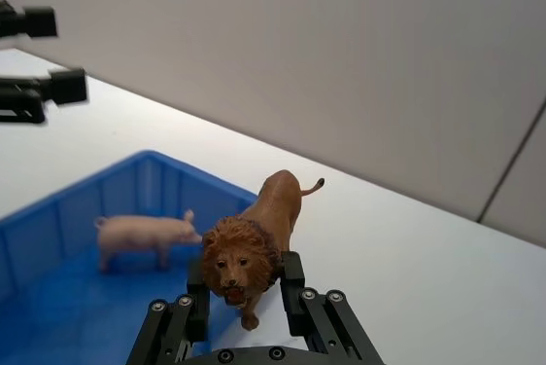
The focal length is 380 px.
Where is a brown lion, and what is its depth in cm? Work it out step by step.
Location: (255, 237)
Opposite edges: (216, 223), (283, 254)
Apparent span = sqrt((283 - 216)^2 + (254 - 223)^2) = 74 px
Real span: about 3.1 cm
Depth = focal length * real span / apparent span = 380 * 3.1 / 74 = 15.9 cm
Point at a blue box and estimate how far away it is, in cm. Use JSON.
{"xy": [51, 228], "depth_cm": 32.1}
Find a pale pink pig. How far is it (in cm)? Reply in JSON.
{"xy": [145, 236], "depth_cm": 33.3}
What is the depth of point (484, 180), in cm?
45.7
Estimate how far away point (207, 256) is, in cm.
15.7
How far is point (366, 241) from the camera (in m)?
0.42
